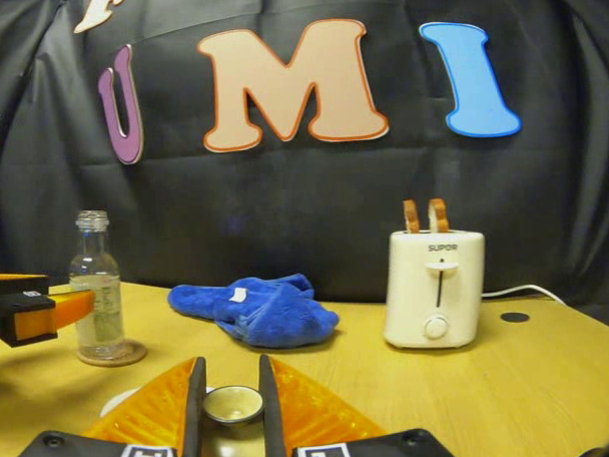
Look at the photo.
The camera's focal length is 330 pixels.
Between the white toaster seen at (433, 289) and the blue cloth seen at (255, 309), the distance is 25.7 cm.
Between pixel (273, 250) and the cream teacup lid seen at (233, 406), the distance is 60.3 cm.
Between pixel (485, 64) and pixel (164, 73), the distance is 77.8 cm.
Between pixel (241, 74) and pixel (370, 348), the distance is 67.5 cm.
Between pixel (3, 377) and pixel (477, 335), the distance is 64.3 cm.
